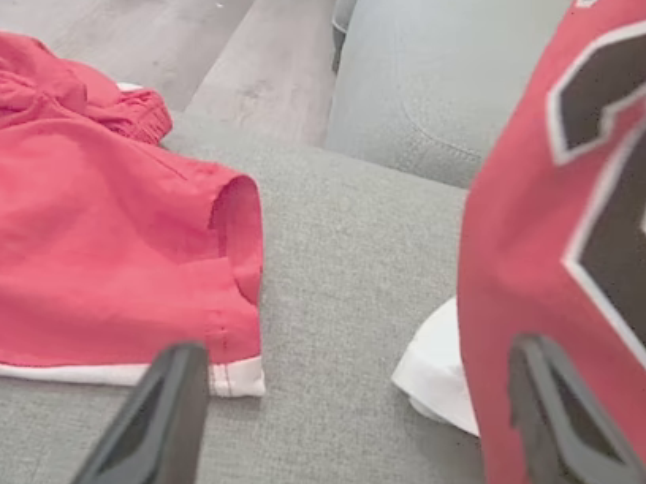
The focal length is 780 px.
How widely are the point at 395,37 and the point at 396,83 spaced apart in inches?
7.93

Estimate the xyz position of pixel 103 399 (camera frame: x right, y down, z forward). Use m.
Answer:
(-0.071, 0.051, 0.250)

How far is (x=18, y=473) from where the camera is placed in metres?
0.220

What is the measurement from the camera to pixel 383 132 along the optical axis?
2.511 ft

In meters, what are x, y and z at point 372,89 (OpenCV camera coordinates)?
(0.057, -0.172, 0.883)

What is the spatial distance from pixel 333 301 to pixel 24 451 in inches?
5.62

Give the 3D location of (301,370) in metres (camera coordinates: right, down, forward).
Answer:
(-0.008, 0.048, 0.286)

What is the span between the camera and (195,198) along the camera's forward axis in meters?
0.320

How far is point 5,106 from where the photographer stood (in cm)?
34.2

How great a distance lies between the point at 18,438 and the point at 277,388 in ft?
0.285

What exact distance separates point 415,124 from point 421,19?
1.266 ft

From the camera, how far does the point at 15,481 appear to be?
218mm

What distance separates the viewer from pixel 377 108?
2.695 ft

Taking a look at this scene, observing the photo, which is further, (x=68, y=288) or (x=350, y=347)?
(x=350, y=347)

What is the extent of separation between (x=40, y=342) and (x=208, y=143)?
225mm

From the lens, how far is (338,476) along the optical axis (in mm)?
246

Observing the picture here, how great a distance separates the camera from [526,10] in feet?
4.173

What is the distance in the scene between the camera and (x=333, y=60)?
6.715 ft

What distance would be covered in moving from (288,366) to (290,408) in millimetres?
22
